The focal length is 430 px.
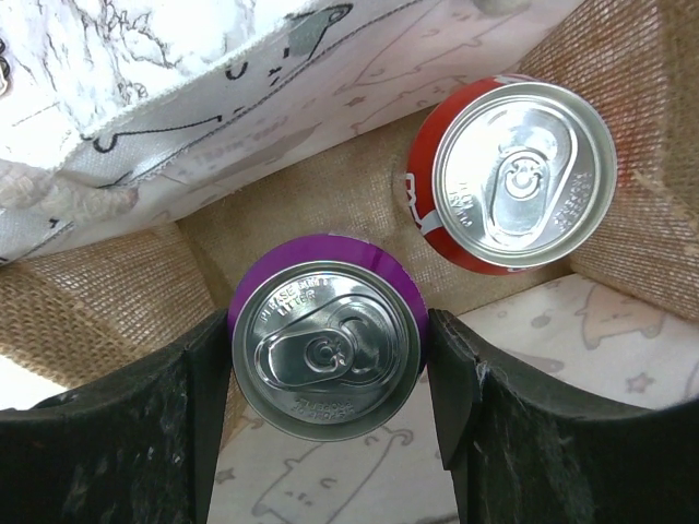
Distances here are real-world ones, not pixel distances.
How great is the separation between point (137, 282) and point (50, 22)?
17.9 centimetres

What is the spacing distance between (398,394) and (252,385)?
42 mm

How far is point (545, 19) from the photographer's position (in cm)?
13.5

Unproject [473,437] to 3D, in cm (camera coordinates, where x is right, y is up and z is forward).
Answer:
(2.6, -3.7, 9.2)

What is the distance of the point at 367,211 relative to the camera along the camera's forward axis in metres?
0.24

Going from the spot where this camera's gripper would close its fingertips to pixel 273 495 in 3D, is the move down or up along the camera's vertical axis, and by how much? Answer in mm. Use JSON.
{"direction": "down", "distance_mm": 61}

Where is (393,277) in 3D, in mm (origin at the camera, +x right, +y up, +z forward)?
(12, -4, 124)

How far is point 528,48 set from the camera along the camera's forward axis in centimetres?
16.1

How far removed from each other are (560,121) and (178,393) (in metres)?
0.12

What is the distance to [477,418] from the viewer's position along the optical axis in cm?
8.9

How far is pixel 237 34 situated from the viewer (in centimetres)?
23.0

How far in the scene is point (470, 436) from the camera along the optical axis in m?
0.10

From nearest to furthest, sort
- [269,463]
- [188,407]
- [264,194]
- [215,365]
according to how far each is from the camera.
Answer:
[188,407] → [215,365] → [269,463] → [264,194]

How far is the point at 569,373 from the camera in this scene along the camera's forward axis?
160 mm

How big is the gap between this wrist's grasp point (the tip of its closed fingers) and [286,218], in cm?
11.2

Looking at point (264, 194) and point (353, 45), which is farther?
point (264, 194)

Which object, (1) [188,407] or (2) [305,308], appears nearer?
(1) [188,407]

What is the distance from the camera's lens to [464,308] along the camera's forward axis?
9.99 inches

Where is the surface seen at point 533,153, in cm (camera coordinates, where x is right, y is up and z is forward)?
(5.3, 3.2, 12.5)

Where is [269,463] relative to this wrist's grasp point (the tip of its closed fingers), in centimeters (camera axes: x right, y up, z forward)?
(-2.5, -5.9, 1.7)

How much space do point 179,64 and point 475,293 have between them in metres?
0.21

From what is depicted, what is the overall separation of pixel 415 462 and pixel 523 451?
8.6cm

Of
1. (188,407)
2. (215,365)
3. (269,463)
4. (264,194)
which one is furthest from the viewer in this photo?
(264,194)

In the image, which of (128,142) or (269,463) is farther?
(269,463)

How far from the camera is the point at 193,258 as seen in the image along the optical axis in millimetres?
218

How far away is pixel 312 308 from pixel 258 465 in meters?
0.08

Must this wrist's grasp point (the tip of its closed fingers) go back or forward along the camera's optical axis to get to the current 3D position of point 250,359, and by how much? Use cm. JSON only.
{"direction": "back", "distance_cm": 2.7}
